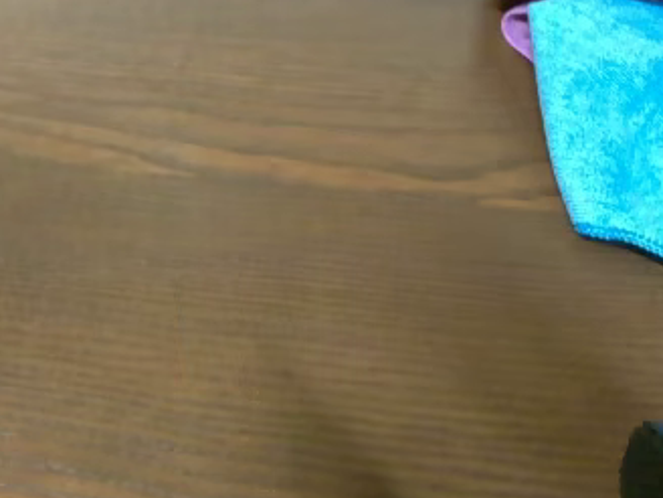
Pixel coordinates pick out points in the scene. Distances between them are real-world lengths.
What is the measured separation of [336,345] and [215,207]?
0.303 feet

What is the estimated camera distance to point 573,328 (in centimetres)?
27.2

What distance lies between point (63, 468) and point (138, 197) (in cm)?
13.2

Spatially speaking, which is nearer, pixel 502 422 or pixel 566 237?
pixel 502 422

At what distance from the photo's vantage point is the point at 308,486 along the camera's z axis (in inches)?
8.83

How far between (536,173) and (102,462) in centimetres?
23.9

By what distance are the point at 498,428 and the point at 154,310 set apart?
0.462ft

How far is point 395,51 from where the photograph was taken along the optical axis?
1.305 ft

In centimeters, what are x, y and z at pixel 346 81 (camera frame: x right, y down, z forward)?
(0.8, -9.6, 37.5)

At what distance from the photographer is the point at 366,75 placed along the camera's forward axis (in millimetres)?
381

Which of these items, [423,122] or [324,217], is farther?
[423,122]

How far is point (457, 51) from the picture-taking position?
40.0 cm

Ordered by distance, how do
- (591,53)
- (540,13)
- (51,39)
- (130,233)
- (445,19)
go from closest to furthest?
(130,233)
(591,53)
(540,13)
(51,39)
(445,19)

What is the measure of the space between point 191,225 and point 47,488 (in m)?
0.126

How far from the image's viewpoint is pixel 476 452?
23.6 centimetres

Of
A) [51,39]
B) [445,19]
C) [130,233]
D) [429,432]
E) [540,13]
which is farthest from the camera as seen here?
[445,19]

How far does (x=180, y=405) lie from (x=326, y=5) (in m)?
0.295

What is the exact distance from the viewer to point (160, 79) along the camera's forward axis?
0.369m

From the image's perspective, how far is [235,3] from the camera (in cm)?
42.9

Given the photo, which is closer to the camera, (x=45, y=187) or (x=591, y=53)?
(x=45, y=187)

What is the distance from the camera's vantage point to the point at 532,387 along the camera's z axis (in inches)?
9.99

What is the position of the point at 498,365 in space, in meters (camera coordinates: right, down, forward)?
(0.064, 0.045, 0.260)

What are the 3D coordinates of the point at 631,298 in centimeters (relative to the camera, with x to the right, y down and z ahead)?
(12.7, 2.1, 28.4)
